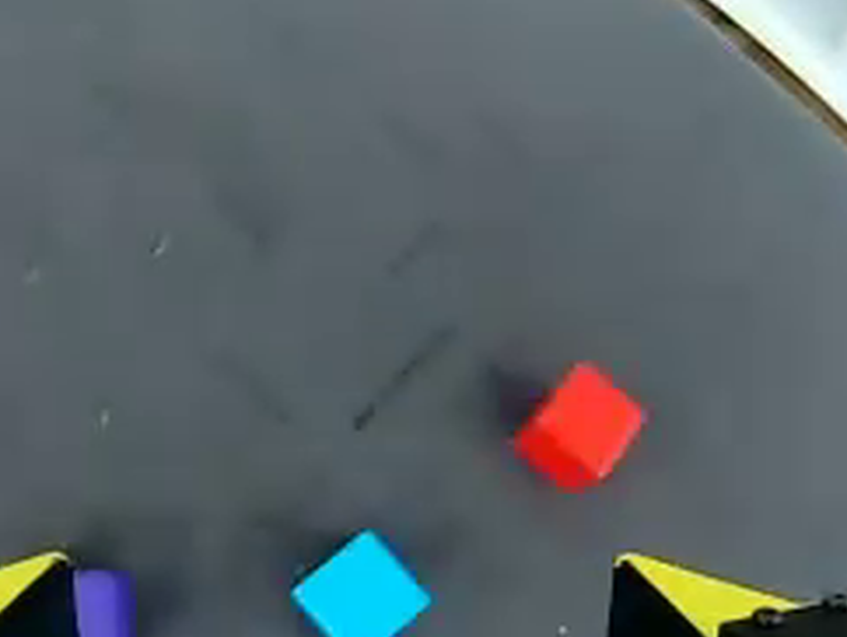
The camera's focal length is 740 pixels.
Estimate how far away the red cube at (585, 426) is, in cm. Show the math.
True size ≈ 3.8 cm
Edge pixels: (546, 473), (616, 390)
Size in the image = sqrt((616 - 546)^2 + (473 - 390)^2) = 109 px
Depth = focal length * true size / size in the image = 740 * 3.8 / 109 = 25.8 cm
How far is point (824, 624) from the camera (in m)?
0.07
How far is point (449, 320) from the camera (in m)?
0.28
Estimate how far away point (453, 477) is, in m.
0.26
